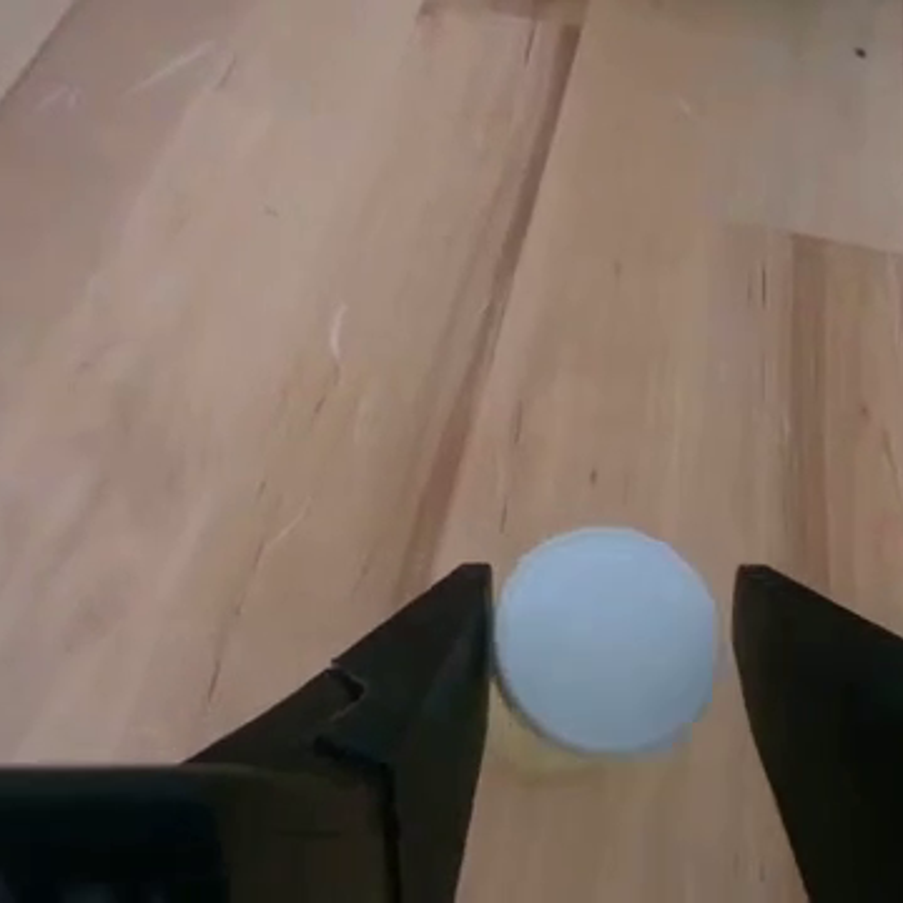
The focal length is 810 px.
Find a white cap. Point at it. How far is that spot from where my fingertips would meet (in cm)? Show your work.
Where the fingertips would meet: pixel (629, 596), depth ≈ 10.9 cm
White cap: pixel (605, 610), depth ≈ 9.2 cm
Forward = object depth - fingertip depth = 9.2 - 10.9 = -1.7 cm
Right of the fingertips ≈ -0.4 cm
Down from the fingertips ≈ -0.1 cm
Straight-line distance = sqrt(forward^2 + right^2 + down^2) = sqrt((-1.7)^2 + (-0.4)^2 + (-0.1)^2) = 1.7 cm
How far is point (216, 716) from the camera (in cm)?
14.4
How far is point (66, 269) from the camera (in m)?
0.183
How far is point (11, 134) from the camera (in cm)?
20.0
